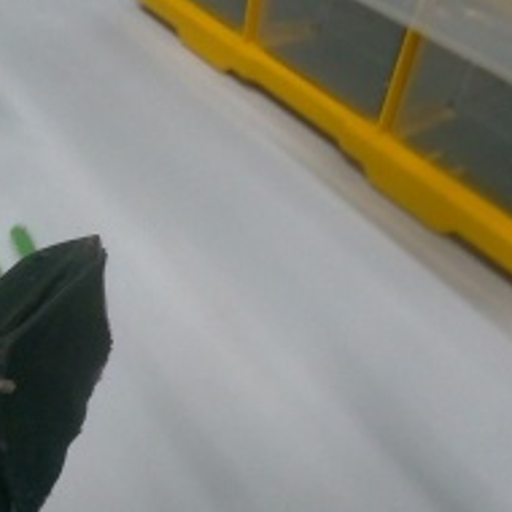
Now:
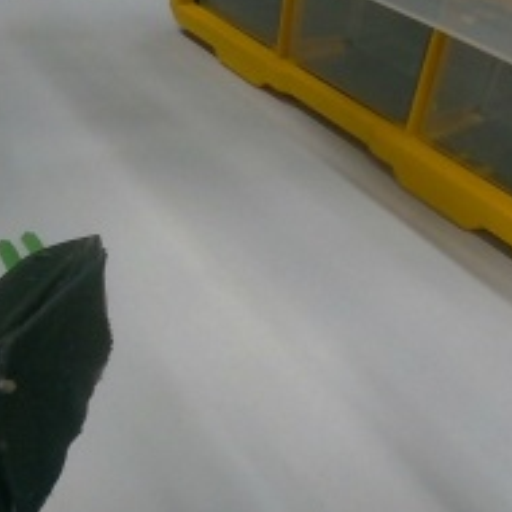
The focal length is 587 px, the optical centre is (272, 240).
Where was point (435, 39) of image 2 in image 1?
[411, 31]
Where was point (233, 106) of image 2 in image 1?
[195, 92]
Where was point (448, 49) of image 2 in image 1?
[424, 43]
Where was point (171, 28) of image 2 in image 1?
[129, 4]
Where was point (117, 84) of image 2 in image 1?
[70, 65]
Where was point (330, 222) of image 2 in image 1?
[297, 223]
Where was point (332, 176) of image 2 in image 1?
[300, 172]
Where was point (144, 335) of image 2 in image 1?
hidden
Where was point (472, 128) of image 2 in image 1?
[447, 127]
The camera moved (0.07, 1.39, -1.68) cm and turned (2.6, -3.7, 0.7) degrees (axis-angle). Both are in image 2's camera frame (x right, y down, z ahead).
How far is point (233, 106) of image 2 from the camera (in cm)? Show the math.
Same point in image 1: (195, 92)
Lens distortion: small
Corrected for the turn = (195, 92) rotated by (-2.6, 3.7, -0.7) degrees = (232, 122)
Shift in y = 122 − 106 = 16 px
Pixels from centre = 122 − 240 = -118 px
Depth = (focal length × move down − pixels from centre × move ahead) / shift = (587 × 1.39 − (-118) × (-1.68)) / 16 = (815.93 − 198.24) / 16 = 617.69 / 16 = 38.6 cm
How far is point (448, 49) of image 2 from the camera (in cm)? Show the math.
Same point in image 1: (424, 43)
Lens distortion: small
Corrected for the turn = (424, 43) rotated by (-2.6, 3.7, -0.7) degrees = (460, 67)
Shift in y = 67 − 49 = 18 px
Pixels from centre = 67 − 240 = -173 px
Depth = (focal length × move down − pixels from centre × move ahead) / shift = (587 × 1.39 − (-173) × (-1.68)) / 18 = (815.93 − 290.64) / 18 = 525.29 / 18 = 29.2 cm
